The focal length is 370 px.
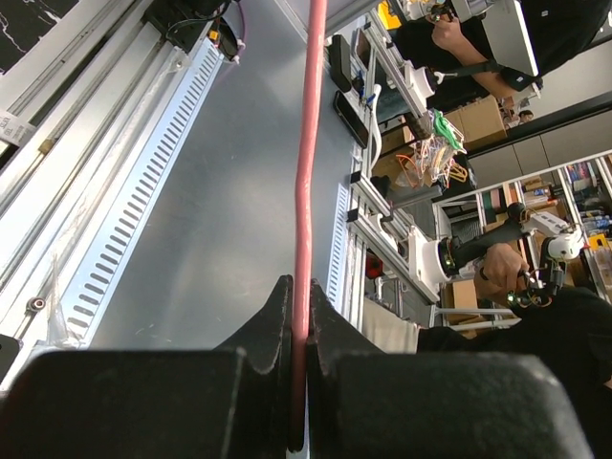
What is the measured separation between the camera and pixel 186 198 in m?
0.46

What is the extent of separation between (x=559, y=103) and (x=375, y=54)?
4.29 metres

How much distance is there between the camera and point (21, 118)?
0.34 m

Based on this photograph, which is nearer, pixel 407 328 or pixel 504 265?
pixel 504 265

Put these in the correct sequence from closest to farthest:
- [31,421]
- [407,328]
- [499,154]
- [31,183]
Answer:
1. [31,421]
2. [31,183]
3. [407,328]
4. [499,154]

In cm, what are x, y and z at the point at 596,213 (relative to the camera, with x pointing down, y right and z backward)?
(-17.7, 265.0, -338.0)

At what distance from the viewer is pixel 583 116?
13.978 feet

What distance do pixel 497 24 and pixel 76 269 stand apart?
1.10 metres

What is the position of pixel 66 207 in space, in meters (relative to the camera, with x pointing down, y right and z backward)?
(-0.023, -0.225, -0.345)

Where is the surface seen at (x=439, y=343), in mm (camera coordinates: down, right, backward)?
(297, 353, -994)

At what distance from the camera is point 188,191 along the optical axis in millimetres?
465

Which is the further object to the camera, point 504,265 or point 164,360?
point 504,265

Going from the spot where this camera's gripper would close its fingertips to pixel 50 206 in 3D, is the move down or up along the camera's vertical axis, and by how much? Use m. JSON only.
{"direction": "up", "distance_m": 0.044}

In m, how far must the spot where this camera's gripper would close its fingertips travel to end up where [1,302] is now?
0.28

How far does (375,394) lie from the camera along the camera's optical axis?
3.1 cm

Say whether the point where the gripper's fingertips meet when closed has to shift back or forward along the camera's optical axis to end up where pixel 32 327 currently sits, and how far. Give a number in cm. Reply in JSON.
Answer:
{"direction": "forward", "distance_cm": 15.1}

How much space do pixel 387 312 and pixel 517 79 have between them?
0.78 m

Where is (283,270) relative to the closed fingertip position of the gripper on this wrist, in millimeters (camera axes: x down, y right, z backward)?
(38, -35, -424)

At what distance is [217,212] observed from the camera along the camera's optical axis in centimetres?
49.4

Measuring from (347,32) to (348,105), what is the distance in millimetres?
292

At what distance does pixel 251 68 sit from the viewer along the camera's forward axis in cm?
64.2

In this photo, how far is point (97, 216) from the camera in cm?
36.5

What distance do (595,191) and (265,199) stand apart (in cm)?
402.8

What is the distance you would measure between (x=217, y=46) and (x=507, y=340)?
35.03 inches

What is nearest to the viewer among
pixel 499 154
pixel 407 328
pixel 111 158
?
pixel 111 158

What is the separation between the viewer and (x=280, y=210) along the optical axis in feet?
1.98

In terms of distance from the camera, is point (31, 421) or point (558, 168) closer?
point (31, 421)
